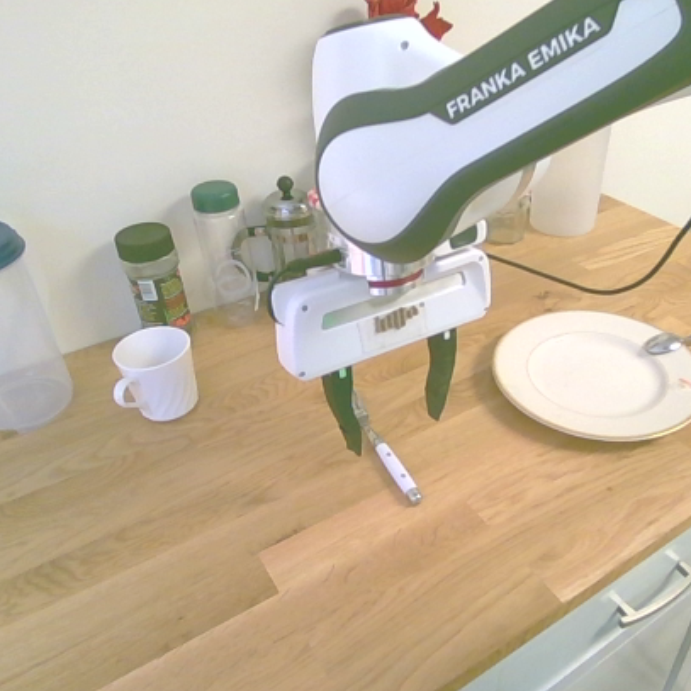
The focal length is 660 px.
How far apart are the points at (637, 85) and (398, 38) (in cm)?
20.7
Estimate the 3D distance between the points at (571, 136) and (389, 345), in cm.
28.9
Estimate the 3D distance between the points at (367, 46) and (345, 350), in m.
0.23
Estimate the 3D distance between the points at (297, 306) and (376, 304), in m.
0.07
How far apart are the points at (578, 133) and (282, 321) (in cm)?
28.7
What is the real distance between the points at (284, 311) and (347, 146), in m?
0.18
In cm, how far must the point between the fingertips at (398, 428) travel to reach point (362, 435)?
4.8
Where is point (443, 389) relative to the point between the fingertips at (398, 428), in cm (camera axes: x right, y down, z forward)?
4.4, -3.8, -0.3
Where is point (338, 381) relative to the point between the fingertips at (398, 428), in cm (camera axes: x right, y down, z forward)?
-4.9, -4.8, -7.5
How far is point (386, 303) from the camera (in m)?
0.55
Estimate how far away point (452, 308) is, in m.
0.59
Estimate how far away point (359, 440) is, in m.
0.60
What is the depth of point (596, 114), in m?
0.30
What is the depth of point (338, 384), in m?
0.57
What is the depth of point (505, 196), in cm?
42.4
